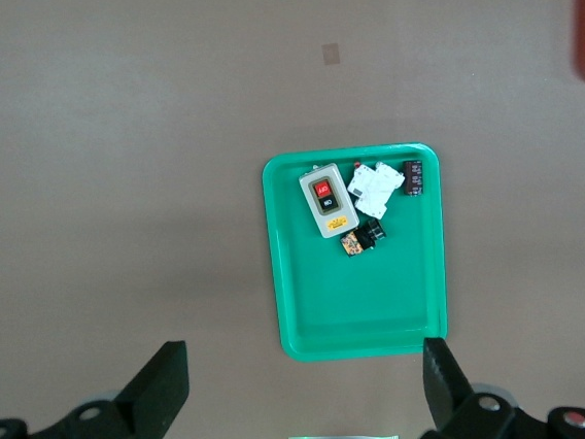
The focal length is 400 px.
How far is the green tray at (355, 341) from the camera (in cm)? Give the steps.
Physical size ≈ 32.8 cm
Opposite edges: (349, 149), (365, 355)
Size in pixels = √((365 - 349)² + (355 - 149)²) = 207 px
Distance = focal length · physical size / size in pixels = 400 · 32.8 / 207 = 63.4 cm
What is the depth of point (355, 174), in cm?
58.6
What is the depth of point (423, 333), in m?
0.646
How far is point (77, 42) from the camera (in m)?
0.591
